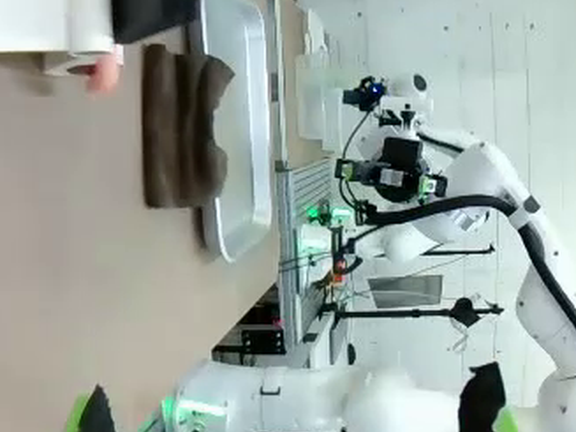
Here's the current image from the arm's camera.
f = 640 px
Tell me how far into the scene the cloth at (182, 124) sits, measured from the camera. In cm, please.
66.7 cm
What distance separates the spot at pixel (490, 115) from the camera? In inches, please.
146.1 in
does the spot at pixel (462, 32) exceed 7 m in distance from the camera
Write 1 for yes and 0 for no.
0
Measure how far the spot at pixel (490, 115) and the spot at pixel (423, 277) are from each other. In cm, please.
133.7 cm
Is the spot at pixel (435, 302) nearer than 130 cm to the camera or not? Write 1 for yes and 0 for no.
0
